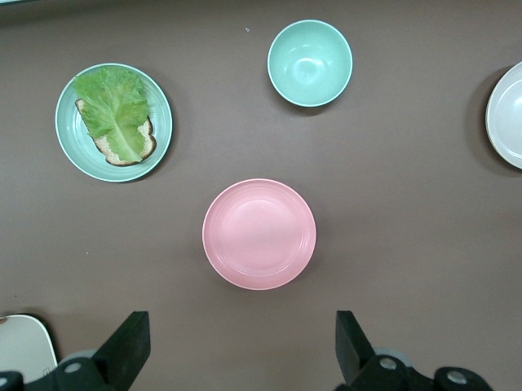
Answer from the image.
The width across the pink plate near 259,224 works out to 19.9 centimetres.
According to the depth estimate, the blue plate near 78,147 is 54.5 centimetres from the camera.
